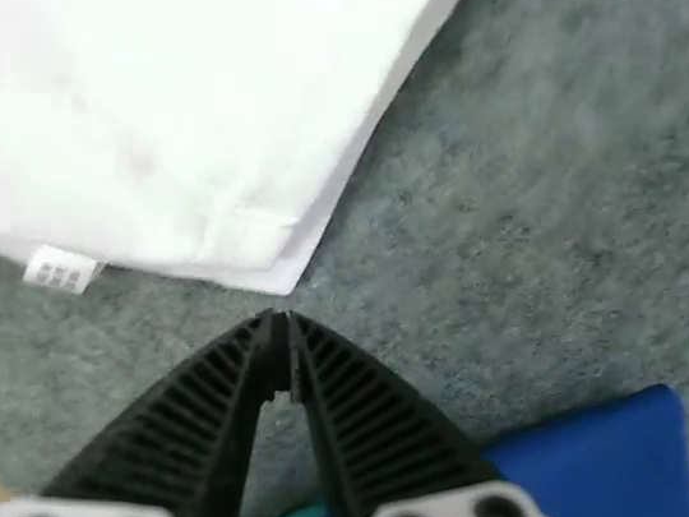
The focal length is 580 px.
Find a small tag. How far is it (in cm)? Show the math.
Location: (54, 268)
Opposite edges: (28, 262), (91, 279)
Size in the image = sqrt((91 - 28)^2 + (279 - 262)^2) = 65 px
True size ≈ 1.6 cm
Depth = focal length * true size / size in the image = 580 * 1.6 / 65 = 14.3 cm
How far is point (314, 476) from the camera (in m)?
0.19
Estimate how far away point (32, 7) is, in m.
0.13
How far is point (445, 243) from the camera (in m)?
0.16
